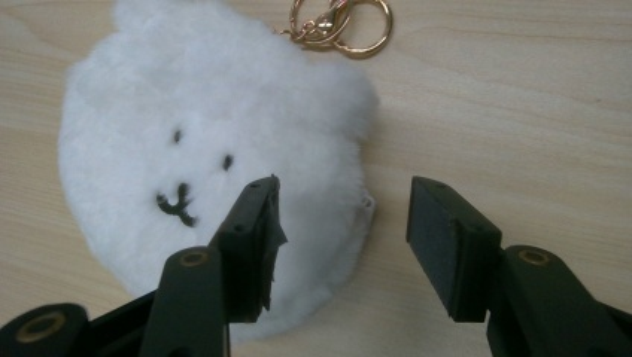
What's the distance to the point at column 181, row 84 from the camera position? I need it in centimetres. It's about 15.1 cm away.
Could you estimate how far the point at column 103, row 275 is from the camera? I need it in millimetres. 185 mm from the camera.
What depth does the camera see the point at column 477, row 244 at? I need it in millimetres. Approximately 69 mm.
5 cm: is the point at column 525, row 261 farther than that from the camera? Yep.
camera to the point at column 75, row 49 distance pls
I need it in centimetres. That's 18.0 cm.
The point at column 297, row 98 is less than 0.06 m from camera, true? Nope.
